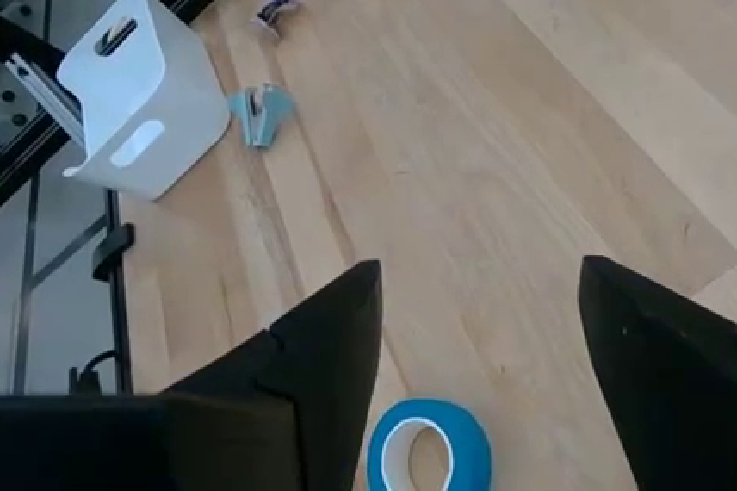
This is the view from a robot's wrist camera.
> which direction should the robot hand go, and how much, to face the blue tape roll at x=417, y=414 straight on
(Unit: centimeters)
left by 1 centimeter, down by 16 centimeters
> if the hand moves 6 centimeters straight ahead, does it still fall short of the blue tape roll at x=417, y=414
yes
